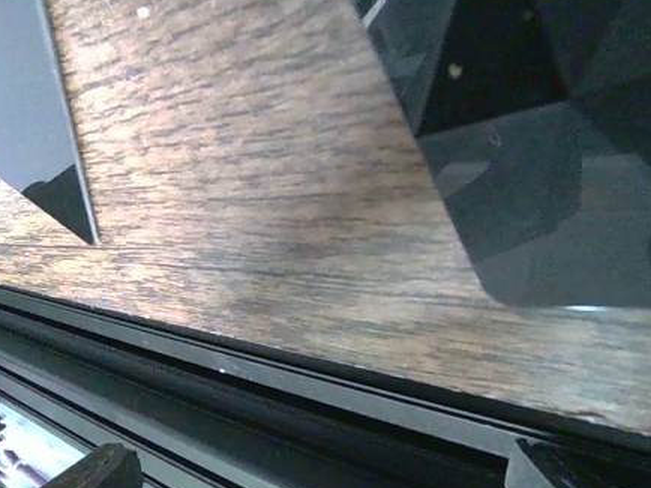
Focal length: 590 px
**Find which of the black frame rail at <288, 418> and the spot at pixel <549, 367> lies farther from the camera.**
Seen from the camera, of the black frame rail at <288, 418> and the spot at pixel <549, 367> the further one is the black frame rail at <288, 418>.

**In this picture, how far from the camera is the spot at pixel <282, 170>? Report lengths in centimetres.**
The estimated depth of the spot at pixel <282, 170> from the camera is 6.8 cm.

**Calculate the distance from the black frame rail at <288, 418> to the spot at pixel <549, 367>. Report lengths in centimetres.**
The black frame rail at <288, 418> and the spot at pixel <549, 367> sit about 9.8 cm from each other.

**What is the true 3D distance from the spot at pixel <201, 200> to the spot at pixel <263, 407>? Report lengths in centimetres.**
From the spot at pixel <201, 200> to the spot at pixel <263, 407> it is 8.9 cm.

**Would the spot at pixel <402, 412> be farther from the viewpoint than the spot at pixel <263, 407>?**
No.

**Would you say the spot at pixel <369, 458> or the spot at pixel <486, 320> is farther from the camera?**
Of the spot at pixel <369, 458> and the spot at pixel <486, 320>, the one sitting further away is the spot at pixel <369, 458>.

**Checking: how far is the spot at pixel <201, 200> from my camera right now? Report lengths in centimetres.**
From the lens, the spot at pixel <201, 200> is about 8.1 cm away.

